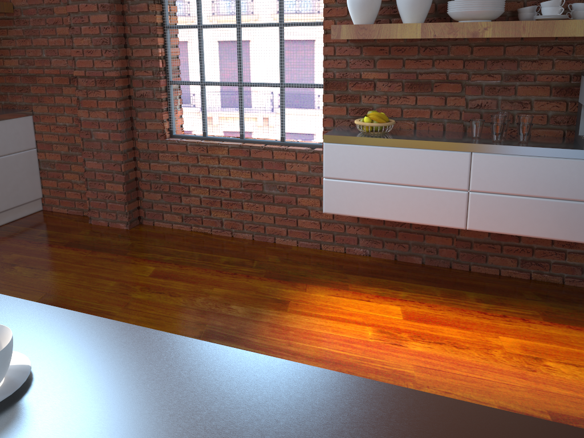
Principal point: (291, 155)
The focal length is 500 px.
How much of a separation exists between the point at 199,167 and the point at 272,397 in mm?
3024

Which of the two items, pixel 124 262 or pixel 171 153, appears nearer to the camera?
pixel 124 262

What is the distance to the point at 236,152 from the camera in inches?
138

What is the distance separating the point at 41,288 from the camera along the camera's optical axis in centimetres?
293

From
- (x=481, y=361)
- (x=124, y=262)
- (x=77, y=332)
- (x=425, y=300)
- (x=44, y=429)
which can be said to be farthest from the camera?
(x=124, y=262)

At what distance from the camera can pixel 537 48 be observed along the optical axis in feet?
8.89

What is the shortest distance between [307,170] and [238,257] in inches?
29.0

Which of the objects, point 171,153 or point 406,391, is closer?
point 406,391

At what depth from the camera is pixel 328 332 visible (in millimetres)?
2463

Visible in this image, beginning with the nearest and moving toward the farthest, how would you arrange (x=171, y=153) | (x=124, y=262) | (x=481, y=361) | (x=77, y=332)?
(x=77, y=332) < (x=481, y=361) < (x=124, y=262) < (x=171, y=153)

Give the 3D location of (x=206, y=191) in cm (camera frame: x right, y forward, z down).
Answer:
(-63, 368, 26)

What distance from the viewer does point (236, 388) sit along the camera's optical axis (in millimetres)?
731

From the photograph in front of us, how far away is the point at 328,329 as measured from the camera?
8.16ft

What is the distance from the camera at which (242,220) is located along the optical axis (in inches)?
143

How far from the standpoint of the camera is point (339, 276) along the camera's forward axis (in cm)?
305

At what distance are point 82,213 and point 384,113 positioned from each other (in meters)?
2.69

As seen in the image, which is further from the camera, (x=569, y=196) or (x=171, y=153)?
(x=171, y=153)

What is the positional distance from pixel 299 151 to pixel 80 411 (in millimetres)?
2715

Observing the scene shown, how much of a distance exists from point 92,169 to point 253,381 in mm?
3458

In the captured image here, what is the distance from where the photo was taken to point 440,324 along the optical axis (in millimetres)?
2523

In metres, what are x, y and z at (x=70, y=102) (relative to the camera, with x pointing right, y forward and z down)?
(-1.75, 3.96, -0.42)

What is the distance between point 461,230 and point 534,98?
88 centimetres

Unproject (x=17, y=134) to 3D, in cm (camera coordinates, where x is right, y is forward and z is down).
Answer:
(-219, 401, -17)
